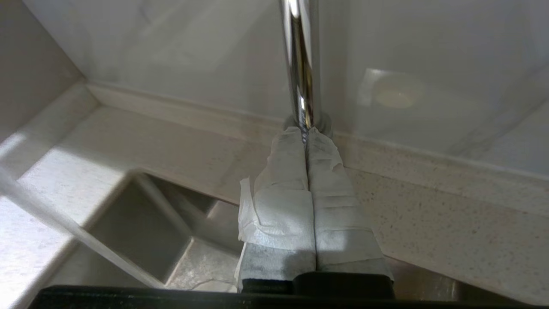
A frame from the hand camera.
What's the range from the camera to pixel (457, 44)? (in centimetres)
21.3cm
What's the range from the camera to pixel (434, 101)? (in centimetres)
25.4cm
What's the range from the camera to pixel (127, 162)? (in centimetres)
42.0cm
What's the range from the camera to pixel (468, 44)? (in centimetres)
21.0cm
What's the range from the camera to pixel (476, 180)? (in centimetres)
28.6cm
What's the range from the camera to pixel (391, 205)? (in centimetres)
31.1cm
